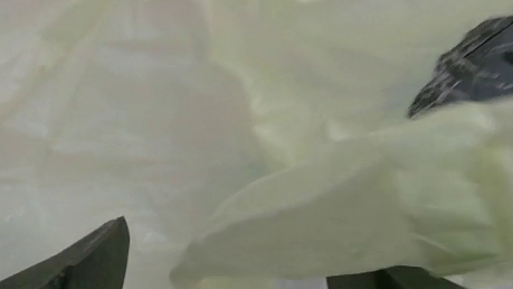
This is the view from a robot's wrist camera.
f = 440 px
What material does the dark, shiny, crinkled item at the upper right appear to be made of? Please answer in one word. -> Plastic
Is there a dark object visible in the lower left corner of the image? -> Yes, there is.
How close are the fingertips to the spot at pixel x=313, y=229, distance-wise in centimetres? Answer in JSON. -> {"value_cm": 5.6}
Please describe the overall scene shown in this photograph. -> The view is a blurry close-up dominated by thin, pale yellowish-green sheet-like material, with a raised fold at the lower right. A dark, shiny, crinkled item is partly visible at the upper right. Dark shapes, probably parts of the gripper, appear along the bottom edge.
